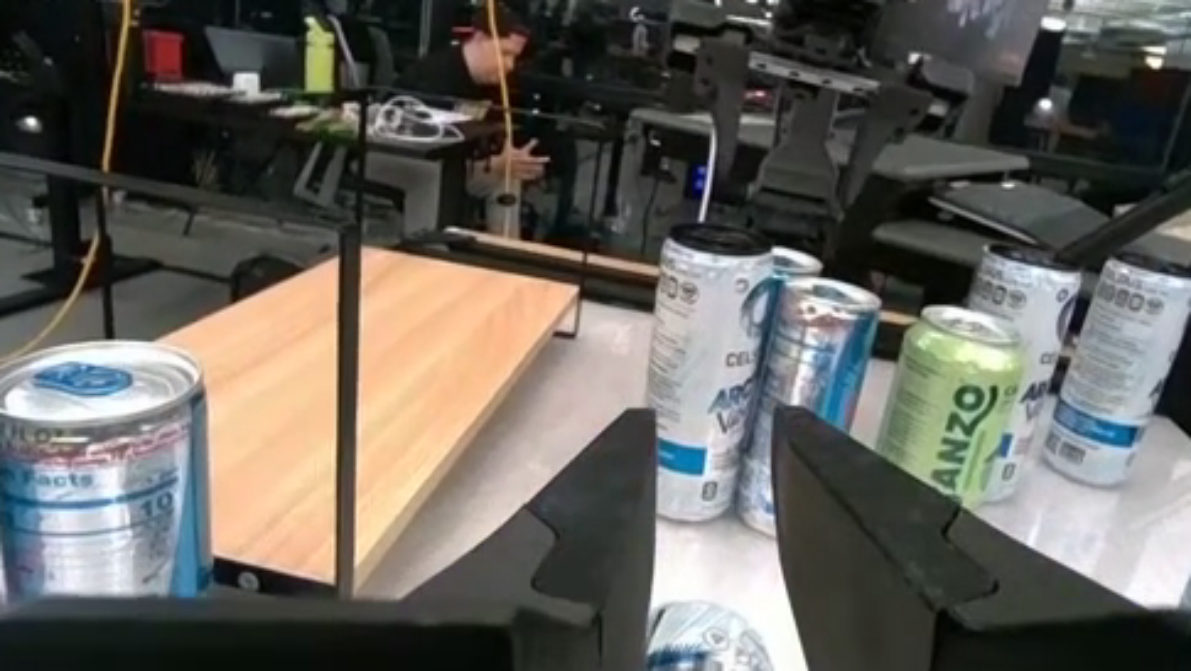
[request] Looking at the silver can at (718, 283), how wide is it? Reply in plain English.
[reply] It's about 0.054 meters across.
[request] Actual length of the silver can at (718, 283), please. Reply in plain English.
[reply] Roughly 0.155 meters at its longest.
